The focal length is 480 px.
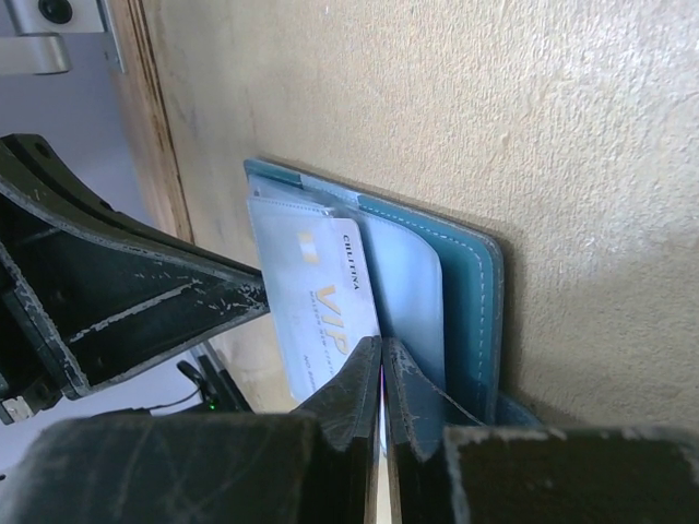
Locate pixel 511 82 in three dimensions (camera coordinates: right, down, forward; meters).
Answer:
(0.031, -0.034, 0.089)

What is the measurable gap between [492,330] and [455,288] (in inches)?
0.54

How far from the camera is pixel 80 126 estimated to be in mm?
616

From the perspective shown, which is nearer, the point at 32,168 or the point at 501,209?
the point at 501,209

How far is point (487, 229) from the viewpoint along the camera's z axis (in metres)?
0.105

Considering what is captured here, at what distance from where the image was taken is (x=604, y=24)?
70 millimetres

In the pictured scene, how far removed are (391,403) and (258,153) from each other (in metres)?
0.166

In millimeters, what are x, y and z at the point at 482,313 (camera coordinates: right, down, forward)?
(30, 12, 106)

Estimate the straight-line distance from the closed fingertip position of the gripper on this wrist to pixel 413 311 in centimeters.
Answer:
2.6

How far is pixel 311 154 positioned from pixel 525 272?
0.102m

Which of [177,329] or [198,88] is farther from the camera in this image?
[198,88]

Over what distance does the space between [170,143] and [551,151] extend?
381 mm

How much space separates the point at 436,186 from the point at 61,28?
0.430 meters

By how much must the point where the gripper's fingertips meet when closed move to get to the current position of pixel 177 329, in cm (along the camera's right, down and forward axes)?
(-8.2, 0.0, 5.5)

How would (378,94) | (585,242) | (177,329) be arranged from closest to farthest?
(585,242) < (378,94) < (177,329)

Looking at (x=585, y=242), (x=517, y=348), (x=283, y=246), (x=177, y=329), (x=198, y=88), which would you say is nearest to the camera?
(x=585, y=242)

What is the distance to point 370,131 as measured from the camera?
0.449 feet

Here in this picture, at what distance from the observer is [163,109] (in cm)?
39.4

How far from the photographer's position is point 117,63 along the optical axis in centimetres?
43.7

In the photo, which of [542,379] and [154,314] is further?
[154,314]

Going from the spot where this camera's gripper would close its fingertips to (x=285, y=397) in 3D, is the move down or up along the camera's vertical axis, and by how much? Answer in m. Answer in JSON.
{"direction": "down", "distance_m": 0.062}

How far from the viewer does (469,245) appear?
0.341 feet

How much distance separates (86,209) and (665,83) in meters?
0.201

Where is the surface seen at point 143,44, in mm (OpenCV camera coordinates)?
(-154, -164, 371)

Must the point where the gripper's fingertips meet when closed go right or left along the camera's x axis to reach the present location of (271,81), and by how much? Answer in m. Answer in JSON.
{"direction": "left", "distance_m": 0.042}

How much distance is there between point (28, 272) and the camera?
0.179 m

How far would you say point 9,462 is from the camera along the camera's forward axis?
0.712 meters
